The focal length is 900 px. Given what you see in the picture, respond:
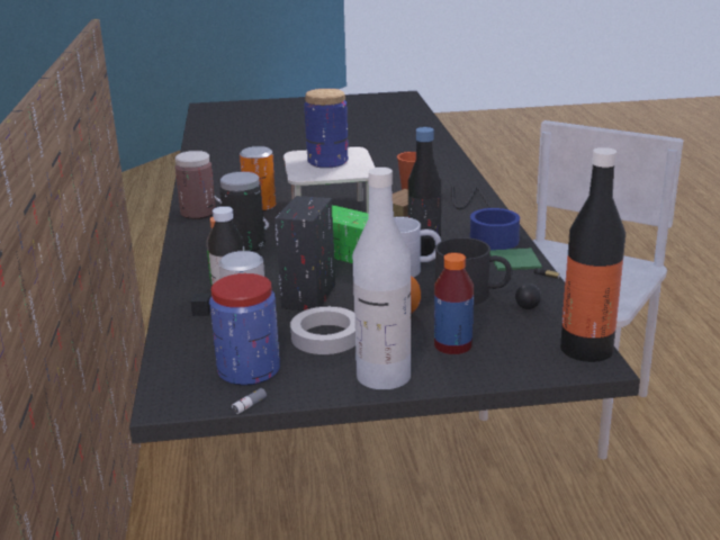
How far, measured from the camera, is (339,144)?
68.26 inches

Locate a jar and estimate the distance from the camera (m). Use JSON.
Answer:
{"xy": [244, 329], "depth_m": 1.207}

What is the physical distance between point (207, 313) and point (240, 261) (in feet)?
0.490

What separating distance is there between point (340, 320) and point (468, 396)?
26.8 cm

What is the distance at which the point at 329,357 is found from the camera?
1.315 meters

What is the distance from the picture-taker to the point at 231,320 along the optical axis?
1.202m

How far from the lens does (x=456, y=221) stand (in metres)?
1.782

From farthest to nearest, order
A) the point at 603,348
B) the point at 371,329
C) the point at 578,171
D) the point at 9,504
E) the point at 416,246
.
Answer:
the point at 578,171
the point at 416,246
the point at 9,504
the point at 603,348
the point at 371,329

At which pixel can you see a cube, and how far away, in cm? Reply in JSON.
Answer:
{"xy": [200, 305], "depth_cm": 143.5}

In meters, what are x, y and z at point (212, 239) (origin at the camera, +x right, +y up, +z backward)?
(-0.231, 0.048, -1.408)

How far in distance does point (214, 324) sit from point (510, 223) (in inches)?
25.40

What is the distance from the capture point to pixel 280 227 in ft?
4.581

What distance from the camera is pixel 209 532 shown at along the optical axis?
236.1 cm

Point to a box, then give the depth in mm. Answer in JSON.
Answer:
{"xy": [305, 252], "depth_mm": 1403}

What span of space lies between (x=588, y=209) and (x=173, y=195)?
1.041 meters

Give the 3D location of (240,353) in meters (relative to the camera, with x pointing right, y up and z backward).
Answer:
(-0.163, -0.114, -1.223)

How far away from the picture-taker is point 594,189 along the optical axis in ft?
3.942

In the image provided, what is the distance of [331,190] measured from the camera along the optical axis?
6.437 feet

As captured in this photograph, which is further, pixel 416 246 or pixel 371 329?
pixel 416 246

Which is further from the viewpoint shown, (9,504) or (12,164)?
(12,164)
